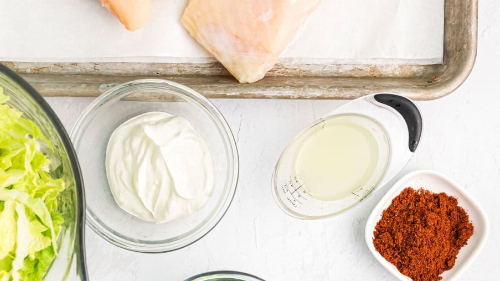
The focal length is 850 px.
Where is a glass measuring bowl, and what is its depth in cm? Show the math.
Pixel: (346, 156)
Edges: (278, 204), (416, 108)
Apparent span = √((416 - 278)² + (204 - 108)²) = 168 px
Physical span ≈ 10.3 cm
Depth = focal length × physical span / apparent span = 850 × 10.3 / 168 = 52.1 cm
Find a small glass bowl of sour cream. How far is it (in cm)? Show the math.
Pixel: (95, 164)
Edges: (141, 78), (166, 250)
Apparent span = √((166 - 141)² + (250 - 78)²) = 174 px
Physical span ≈ 10.4 cm
Depth = focal length × physical span / apparent span = 850 × 10.4 / 174 = 50.8 cm
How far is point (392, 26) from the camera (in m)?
0.510
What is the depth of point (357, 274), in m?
0.534
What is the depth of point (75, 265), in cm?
41.4
